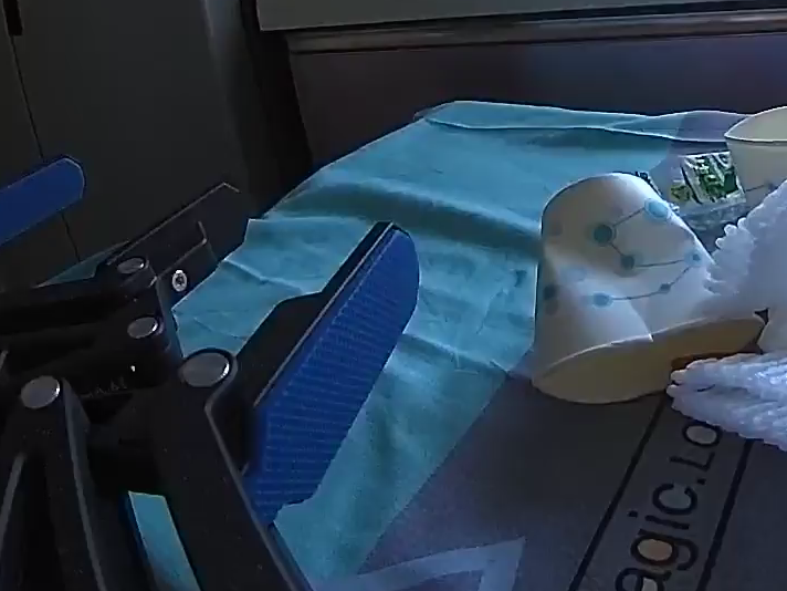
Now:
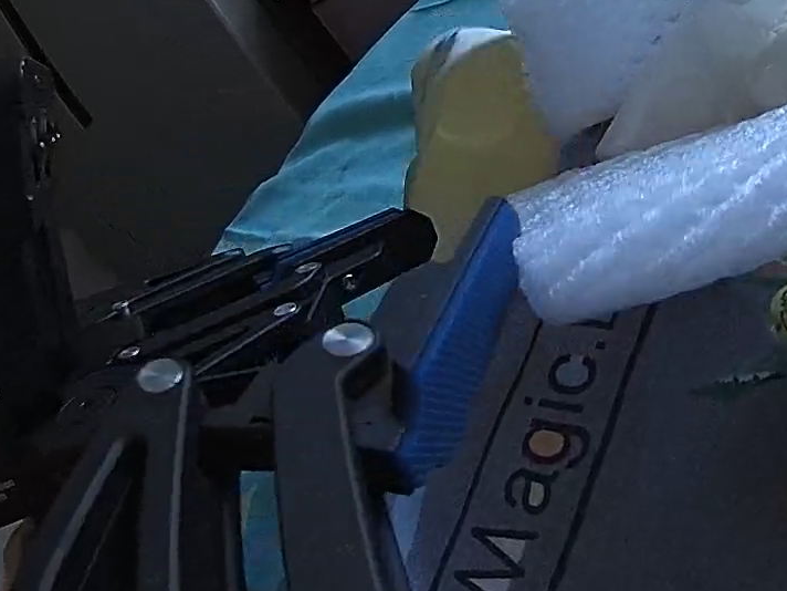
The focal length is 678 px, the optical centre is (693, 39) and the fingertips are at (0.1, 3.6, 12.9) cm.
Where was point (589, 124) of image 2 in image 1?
[741, 317]
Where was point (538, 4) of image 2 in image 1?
[733, 211]
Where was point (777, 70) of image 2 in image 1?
out of view
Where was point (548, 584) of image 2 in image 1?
out of view
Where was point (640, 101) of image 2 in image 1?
out of view
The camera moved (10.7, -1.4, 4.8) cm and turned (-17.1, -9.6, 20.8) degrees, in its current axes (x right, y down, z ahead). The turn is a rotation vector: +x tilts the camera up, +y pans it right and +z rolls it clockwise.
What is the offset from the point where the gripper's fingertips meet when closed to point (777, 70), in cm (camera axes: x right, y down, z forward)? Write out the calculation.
Match in image 1: out of view, so can't triangulate
Estimated depth ≈ 18.4 cm
Right of the camera = (x − centre x) × depth ÷ focal length = (777 − 693) × 18.4 ÷ 678 = 2.3 cm
Down from the camera = (y − centre y) × depth ÷ focal length = (70 − 39) × 18.4 ÷ 678 = 0.8 cm
Offset = (right, down, depth) − fingertips = (2.3, 0.8, 18.4) − (0.1, 3.6, 12.9) = (2.2, -2.8, 5.5) cm
Would the fingertips close on that exact spot? no
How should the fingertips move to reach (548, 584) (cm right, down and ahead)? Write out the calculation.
Match in image 1: out of view, so can't triangulate
Estimated depth ≈ 11.9 cm
Right of the camera ≈ -3.4 cm
Down from the camera ≈ 12.9 cm
Offset = (right, down, depth) − fingertips = (-3.4, 12.9, 11.9) − (0.1, 3.6, 12.9) = (-3.5, 9.3, -1.0) cm
Would the fingertips close on that exact spot? no
